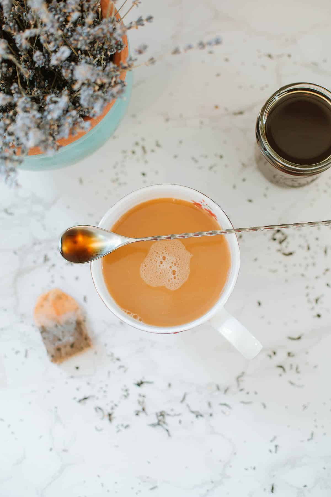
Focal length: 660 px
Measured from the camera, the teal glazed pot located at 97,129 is 15.1 inches away.
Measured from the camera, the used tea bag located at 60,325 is 17.1 inches away.
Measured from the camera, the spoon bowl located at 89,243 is 15.5 inches away.
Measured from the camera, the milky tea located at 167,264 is 15.8 inches away.
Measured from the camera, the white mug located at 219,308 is 15.3 inches away.
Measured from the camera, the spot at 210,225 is 15.8 inches away.
